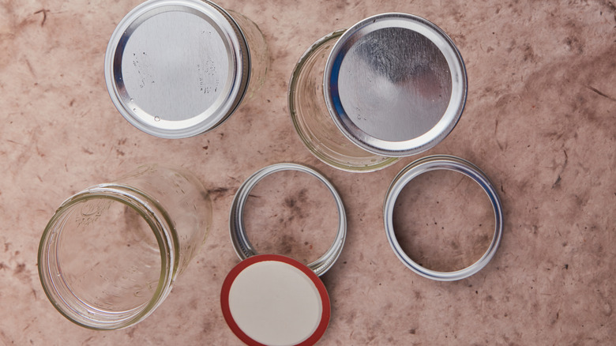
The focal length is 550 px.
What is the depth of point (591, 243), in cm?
41.2
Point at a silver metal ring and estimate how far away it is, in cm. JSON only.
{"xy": [438, 166], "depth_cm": 39.3}
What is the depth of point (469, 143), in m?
0.403
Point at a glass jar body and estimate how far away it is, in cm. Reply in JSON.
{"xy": [122, 246], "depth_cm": 39.2}
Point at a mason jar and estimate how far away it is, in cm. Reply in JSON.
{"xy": [377, 92], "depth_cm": 32.1}
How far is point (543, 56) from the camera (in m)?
0.402
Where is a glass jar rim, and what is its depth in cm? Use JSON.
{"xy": [63, 287], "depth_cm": 34.7}
